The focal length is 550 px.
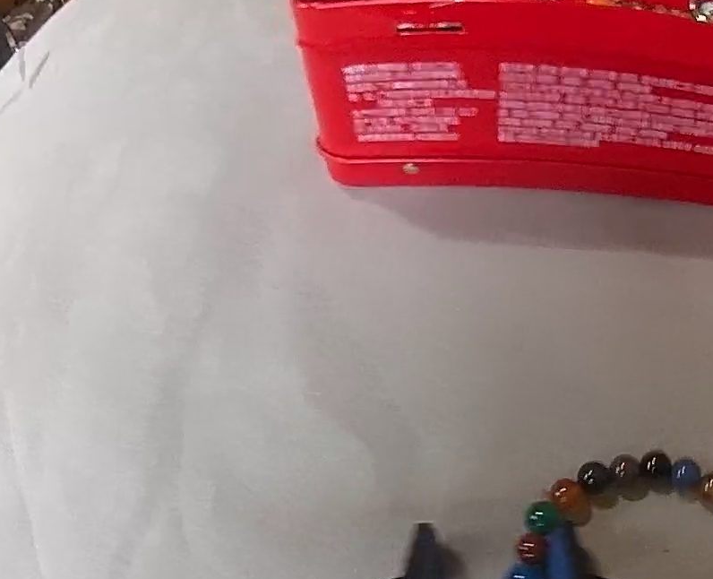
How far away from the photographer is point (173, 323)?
168mm

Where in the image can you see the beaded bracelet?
[684, 472]

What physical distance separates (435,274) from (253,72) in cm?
16.3

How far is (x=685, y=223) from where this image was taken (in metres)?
0.156

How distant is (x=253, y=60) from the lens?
0.266 metres

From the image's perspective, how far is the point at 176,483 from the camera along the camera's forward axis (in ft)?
0.444

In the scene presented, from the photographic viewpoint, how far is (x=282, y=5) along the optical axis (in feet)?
1.013

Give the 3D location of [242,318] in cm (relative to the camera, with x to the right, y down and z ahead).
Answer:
(-3.5, 0.8, 16.3)

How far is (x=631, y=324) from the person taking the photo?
0.137m

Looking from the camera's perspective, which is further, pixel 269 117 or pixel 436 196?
pixel 269 117

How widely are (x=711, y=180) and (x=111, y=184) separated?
0.234 metres

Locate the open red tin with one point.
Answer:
[629, 112]

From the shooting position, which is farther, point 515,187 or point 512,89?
point 515,187

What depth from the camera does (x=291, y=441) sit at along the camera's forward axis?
13.6 cm

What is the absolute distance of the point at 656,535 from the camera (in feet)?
0.338

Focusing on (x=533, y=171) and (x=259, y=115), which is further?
(x=259, y=115)

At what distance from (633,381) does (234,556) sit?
11.1 cm

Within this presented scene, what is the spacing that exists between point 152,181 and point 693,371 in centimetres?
21.0

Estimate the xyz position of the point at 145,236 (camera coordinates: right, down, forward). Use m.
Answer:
(-0.080, -0.022, 0.197)
